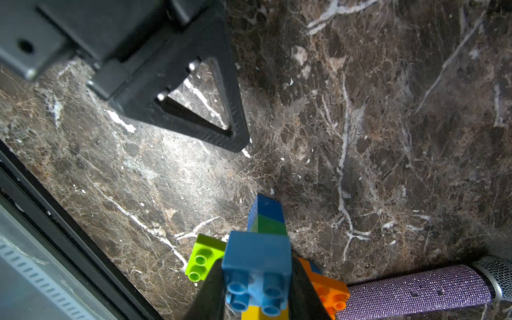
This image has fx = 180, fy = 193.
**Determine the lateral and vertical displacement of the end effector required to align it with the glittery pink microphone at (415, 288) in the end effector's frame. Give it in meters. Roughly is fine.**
Right: 0.21m, down: 0.15m.

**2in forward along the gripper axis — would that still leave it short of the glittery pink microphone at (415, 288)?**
Yep.

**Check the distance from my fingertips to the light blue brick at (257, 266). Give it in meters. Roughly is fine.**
0.02m.

